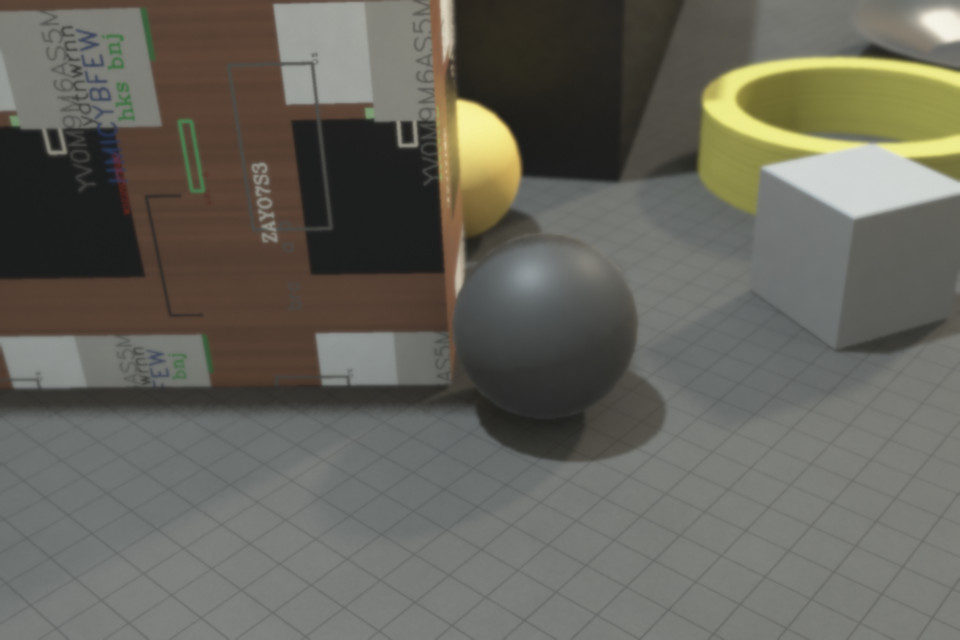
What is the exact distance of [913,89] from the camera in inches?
14.40

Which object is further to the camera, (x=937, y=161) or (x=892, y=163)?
(x=937, y=161)

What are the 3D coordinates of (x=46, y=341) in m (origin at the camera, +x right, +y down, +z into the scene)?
(-0.099, 0.005, 0.248)

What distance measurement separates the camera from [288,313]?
242 millimetres

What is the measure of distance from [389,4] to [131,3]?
0.164ft

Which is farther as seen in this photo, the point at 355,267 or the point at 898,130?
the point at 898,130

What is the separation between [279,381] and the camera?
0.825 feet

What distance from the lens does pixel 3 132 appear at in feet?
0.734

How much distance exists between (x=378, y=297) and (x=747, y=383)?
0.086 metres

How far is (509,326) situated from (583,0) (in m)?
0.150

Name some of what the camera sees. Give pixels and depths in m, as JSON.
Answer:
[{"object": "ball", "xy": [545, 325], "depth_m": 0.213}]

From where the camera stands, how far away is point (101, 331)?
0.809 feet

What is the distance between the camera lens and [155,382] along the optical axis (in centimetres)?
25.3

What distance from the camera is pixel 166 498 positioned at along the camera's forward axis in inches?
8.59

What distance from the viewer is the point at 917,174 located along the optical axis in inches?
10.25

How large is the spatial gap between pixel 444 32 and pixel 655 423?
0.098 meters

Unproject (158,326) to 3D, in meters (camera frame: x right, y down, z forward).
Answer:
(-0.073, 0.001, 0.245)

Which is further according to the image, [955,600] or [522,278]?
[522,278]
